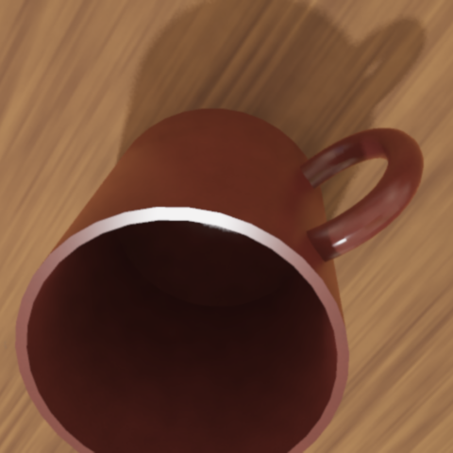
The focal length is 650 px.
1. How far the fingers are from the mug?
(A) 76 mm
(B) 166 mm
B
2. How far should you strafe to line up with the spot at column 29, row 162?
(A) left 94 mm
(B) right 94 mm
A
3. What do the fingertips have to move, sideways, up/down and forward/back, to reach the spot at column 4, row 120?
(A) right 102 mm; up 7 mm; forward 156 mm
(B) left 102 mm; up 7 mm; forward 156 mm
B
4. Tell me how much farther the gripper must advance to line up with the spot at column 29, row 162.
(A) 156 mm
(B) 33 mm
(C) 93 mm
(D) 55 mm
A
